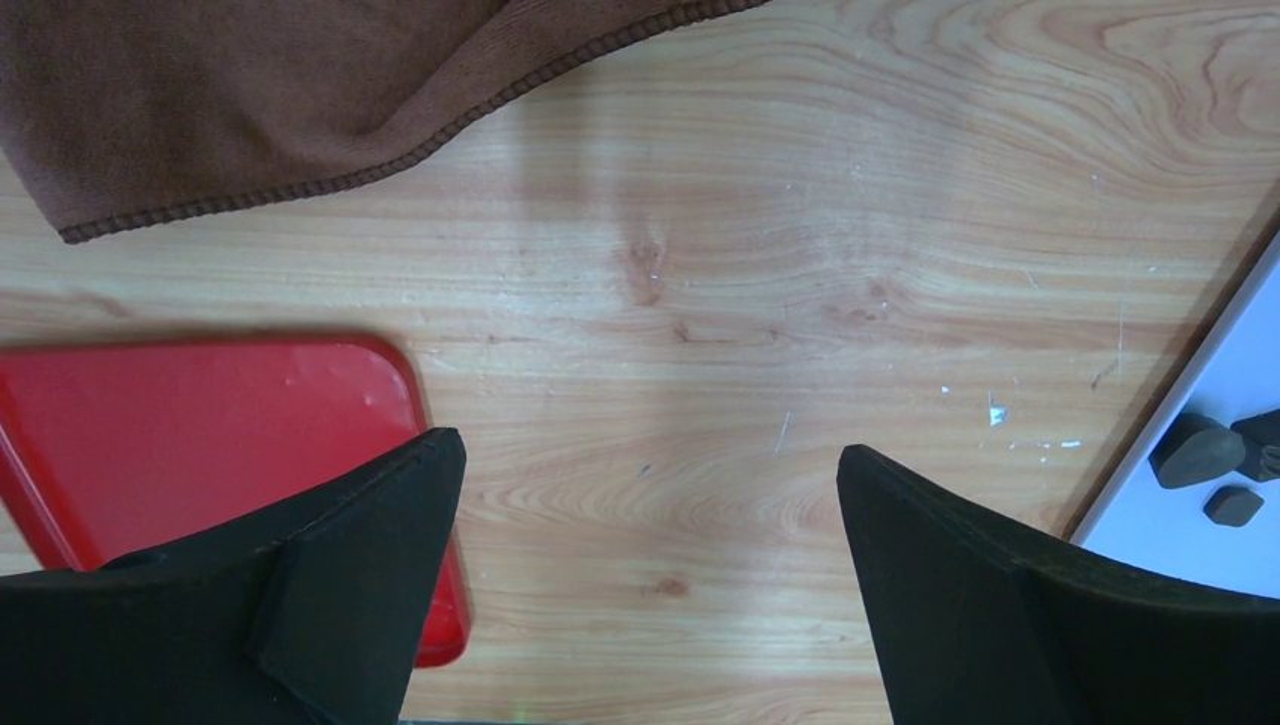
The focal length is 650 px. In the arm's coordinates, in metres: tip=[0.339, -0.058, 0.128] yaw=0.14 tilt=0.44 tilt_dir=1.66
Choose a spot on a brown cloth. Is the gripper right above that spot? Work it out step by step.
Brown cloth: pixel (193, 106)
Spot straight below the gripper: (646, 289)
Error right in the image ~ -0.148 m
Error up in the image ~ 0.066 m
Image right, in the arm's axes = (cos(yaw), sin(yaw)) = (cos(0.14), sin(0.14)) = (0.990, 0.140)
Image up, in the arm's axes = (-sin(yaw), cos(yaw)) = (-0.140, 0.990)
Move = error right * image right + error up * image up = -0.148 * (0.990, 0.140) + 0.066 * (-0.140, 0.990) = (-0.156, 0.045) m
Goal = tip + move = (0.339, -0.058) + (-0.156, 0.045) = (0.183, -0.013) m
Distance to move = sqrt((-0.156)**2 + 0.045**2) = 0.162 m
Lined up (within 0.02 m)? 0.162 >= 0.02, so no
